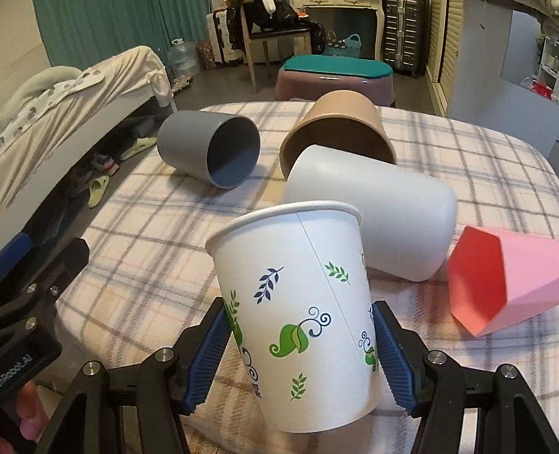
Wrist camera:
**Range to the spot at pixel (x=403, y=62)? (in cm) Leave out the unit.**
169.7

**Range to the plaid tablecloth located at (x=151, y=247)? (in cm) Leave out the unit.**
22.8

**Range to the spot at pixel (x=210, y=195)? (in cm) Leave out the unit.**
26.2

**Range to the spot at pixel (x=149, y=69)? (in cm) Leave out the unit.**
128.8

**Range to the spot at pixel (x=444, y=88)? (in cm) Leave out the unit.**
124.8

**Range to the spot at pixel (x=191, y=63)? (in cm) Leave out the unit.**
230.5

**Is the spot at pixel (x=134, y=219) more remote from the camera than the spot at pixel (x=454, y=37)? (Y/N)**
N.

